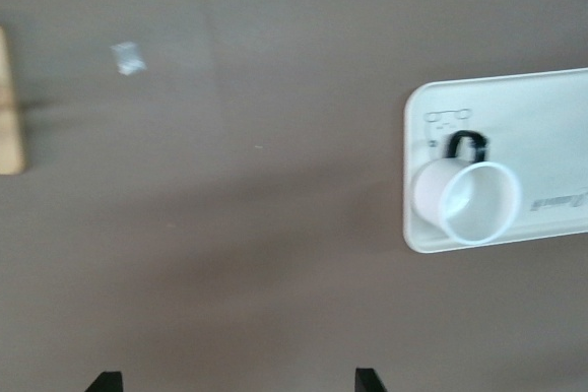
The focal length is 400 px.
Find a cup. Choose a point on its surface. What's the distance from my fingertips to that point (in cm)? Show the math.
Where the fingertips would meet: pixel (241, 378), depth ~ 16.4 cm
Cup: pixel (471, 199), depth ~ 52.3 cm
Ahead = object depth - fingertip depth = 52.3 - 16.4 = 35.9 cm
Right of the fingertips ~ 28.5 cm
Down from the fingertips ~ -10.3 cm
Distance = sqrt(ahead**2 + right**2 + down**2) = sqrt(35.9**2 + 28.5**2 + (-10.3)**2) = 47.0 cm
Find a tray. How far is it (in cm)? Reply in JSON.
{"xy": [532, 116], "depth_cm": 50.5}
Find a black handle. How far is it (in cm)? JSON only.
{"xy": [478, 139], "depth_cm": 47.5}
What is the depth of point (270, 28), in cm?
44.2
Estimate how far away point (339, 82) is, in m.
0.47
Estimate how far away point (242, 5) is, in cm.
43.2
